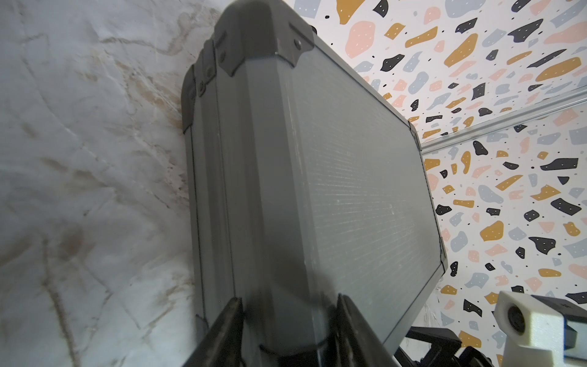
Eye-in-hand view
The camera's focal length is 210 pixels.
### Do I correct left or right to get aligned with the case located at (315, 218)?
right

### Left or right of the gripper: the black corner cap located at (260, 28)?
left

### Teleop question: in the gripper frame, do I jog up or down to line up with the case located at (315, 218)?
up

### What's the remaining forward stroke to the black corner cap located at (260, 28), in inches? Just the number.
2.2

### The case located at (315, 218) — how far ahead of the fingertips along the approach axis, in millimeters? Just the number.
11

